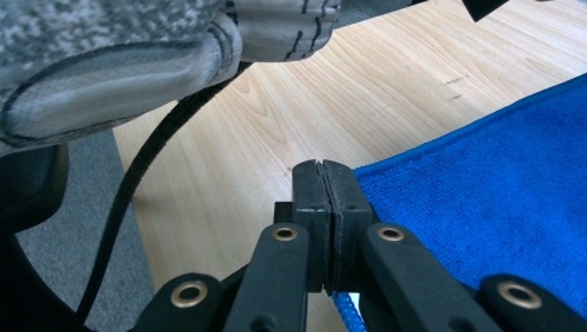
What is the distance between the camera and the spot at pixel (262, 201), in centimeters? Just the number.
22.4
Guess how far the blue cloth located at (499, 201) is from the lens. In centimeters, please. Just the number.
21.5
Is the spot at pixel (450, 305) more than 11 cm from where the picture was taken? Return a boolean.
False
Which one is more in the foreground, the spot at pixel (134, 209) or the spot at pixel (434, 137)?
spot at pixel (134, 209)
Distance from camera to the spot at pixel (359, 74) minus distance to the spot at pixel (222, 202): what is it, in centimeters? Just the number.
9.4
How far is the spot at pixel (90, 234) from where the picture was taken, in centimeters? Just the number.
90.1
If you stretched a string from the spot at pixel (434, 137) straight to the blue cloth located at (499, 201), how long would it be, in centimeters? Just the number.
7.1
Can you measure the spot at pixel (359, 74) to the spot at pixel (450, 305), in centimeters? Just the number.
29.7
